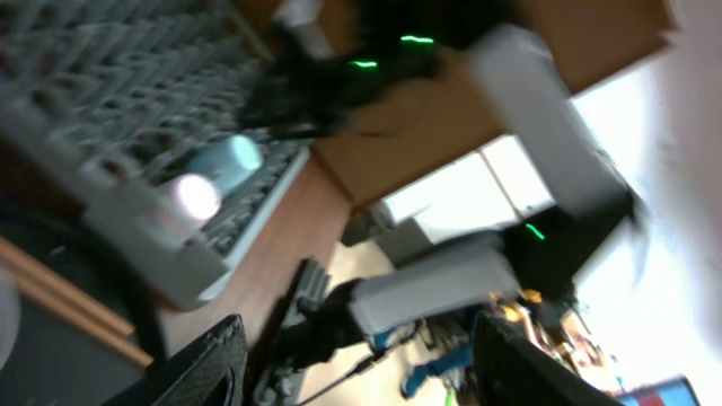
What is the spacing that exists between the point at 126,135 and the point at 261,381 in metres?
0.368

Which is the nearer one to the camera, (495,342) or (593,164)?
(495,342)

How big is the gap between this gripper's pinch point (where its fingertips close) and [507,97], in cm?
31.5

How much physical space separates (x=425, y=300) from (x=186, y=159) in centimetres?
40.2

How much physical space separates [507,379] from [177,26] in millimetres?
698

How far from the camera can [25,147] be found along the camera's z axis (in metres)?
0.367

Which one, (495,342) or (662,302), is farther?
(662,302)

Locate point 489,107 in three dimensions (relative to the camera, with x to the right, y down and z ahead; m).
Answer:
(0.294, -0.223, 0.848)

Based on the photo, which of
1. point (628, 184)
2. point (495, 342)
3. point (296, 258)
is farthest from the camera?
point (296, 258)

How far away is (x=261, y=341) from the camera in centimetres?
52.9

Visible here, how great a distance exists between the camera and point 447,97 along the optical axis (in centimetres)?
84.0

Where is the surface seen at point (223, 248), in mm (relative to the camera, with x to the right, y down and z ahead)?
(-201, 65, 532)

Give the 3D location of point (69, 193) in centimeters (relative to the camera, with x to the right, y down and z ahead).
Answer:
(-32.4, -1.1, 40.1)

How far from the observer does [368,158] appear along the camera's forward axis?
94.7cm

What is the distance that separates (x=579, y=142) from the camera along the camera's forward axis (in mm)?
334

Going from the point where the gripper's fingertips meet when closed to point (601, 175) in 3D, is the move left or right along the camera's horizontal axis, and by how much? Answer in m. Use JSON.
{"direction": "right", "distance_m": 0.219}

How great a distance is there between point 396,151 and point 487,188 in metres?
1.869

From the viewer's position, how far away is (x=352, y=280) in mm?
506

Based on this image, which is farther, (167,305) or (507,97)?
(167,305)

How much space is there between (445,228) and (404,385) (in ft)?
3.743

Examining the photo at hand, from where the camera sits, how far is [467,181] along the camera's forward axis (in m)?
2.624

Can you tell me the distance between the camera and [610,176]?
329 millimetres

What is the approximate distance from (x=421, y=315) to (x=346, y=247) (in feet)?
7.075

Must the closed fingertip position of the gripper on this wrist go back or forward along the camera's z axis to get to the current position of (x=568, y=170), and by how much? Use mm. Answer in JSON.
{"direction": "forward", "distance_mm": 246}

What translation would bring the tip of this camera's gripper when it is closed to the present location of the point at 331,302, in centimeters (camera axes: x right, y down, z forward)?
(-4.1, 9.8, 39.2)

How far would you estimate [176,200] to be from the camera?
39.5 centimetres

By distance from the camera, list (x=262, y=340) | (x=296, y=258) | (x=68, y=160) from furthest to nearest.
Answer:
1. (x=296, y=258)
2. (x=262, y=340)
3. (x=68, y=160)
